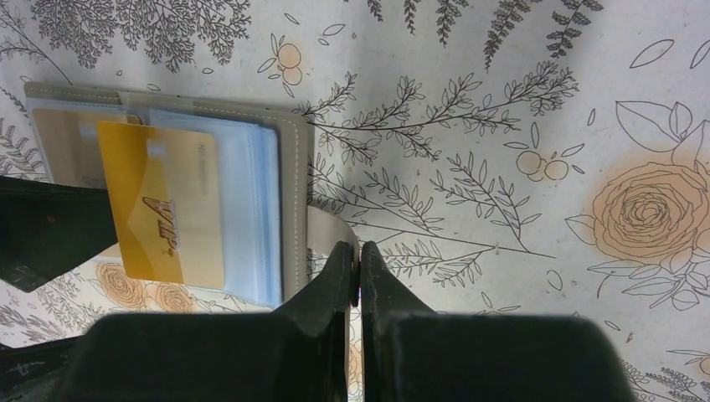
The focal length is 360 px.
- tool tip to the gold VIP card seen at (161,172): 9.7 centimetres
